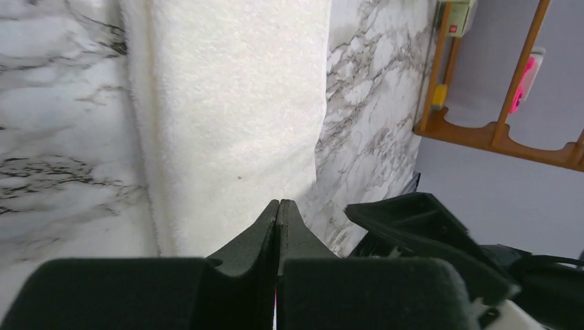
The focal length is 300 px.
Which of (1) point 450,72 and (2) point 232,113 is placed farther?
(1) point 450,72

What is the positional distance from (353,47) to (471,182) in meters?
0.637

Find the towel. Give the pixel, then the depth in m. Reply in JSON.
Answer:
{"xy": [235, 104], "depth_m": 0.178}

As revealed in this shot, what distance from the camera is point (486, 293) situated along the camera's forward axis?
0.205 meters

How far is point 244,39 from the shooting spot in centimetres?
17.1

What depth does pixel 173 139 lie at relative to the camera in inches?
6.24

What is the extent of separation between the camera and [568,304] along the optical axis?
23.3 centimetres

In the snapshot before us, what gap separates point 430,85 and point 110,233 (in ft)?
1.993

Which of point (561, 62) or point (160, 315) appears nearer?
point (160, 315)

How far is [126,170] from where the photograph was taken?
148 millimetres

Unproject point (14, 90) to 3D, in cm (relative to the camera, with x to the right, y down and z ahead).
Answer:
(-10.0, -2.8, 10.6)

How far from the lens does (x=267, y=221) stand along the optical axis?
110 millimetres

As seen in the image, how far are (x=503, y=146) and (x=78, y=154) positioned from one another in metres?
0.667

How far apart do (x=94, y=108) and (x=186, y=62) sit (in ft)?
0.156

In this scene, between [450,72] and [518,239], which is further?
[518,239]

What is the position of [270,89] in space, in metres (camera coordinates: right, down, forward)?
(-0.016, -0.053, 0.198)

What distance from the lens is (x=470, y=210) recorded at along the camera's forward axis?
80.6cm

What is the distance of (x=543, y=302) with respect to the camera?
0.244m
